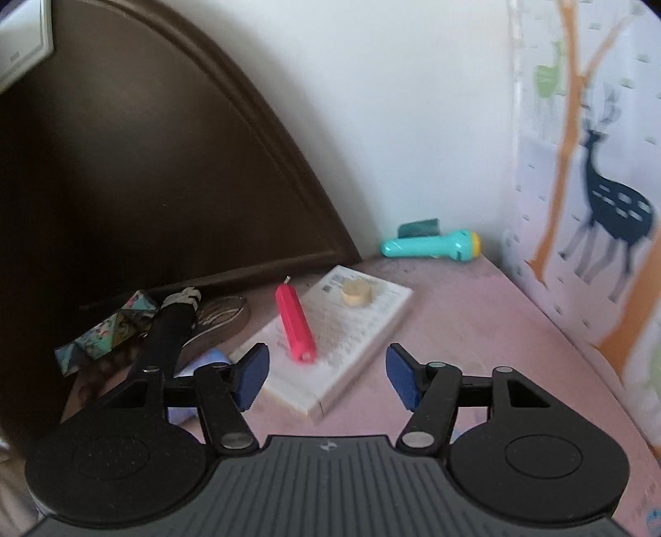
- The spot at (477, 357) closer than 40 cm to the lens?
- Yes.
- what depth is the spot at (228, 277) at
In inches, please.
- About 11.7 in.
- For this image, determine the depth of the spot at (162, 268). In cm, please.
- About 28.2 cm.
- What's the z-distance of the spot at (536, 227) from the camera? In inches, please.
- About 10.3 in.
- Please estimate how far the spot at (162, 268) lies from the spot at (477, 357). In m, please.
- About 0.301 m.
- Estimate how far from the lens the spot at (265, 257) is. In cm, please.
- About 30.0 cm.
